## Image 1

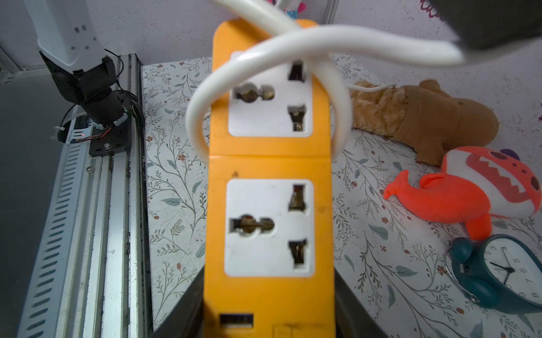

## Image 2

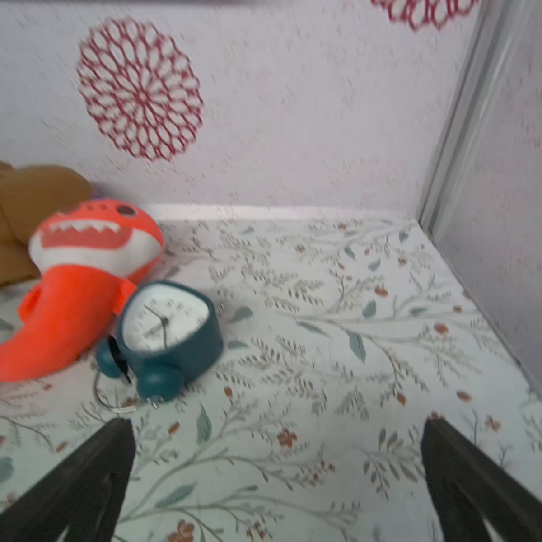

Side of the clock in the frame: left.
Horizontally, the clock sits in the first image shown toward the right.
